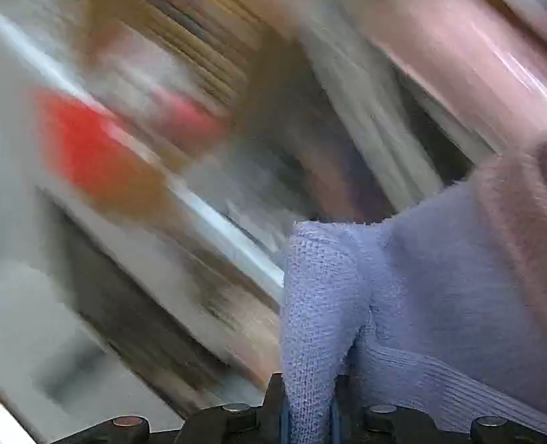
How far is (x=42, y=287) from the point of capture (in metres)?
2.64

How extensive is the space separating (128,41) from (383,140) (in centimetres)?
37.7

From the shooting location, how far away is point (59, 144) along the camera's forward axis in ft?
2.16

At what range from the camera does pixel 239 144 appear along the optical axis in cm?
58.9

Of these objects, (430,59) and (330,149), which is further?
(330,149)

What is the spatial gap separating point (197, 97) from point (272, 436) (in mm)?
538

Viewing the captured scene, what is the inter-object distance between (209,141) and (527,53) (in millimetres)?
398

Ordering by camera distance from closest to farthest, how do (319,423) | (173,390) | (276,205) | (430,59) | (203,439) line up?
(203,439)
(319,423)
(430,59)
(276,205)
(173,390)

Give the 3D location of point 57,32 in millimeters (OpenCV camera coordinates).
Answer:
(-311, -276, 635)

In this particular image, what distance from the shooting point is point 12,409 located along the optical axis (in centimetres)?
229.5

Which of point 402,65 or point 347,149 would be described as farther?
point 347,149

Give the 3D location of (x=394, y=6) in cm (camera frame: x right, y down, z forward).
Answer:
(8.5, -15.9, 33.5)

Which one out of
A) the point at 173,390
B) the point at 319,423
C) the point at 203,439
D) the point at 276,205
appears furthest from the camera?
the point at 173,390

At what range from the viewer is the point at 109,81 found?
62.9 centimetres

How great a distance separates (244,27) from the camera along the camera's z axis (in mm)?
505

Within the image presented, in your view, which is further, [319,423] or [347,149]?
[347,149]

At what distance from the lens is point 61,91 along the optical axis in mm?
678

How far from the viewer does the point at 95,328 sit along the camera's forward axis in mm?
2516

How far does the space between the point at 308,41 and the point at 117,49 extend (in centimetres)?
32.3

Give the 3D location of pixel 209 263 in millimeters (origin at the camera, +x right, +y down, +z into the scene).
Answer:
(-91, 58, 706)

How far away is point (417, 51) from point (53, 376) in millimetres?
2634

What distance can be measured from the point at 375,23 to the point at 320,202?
0.848 feet

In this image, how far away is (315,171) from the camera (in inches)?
21.87
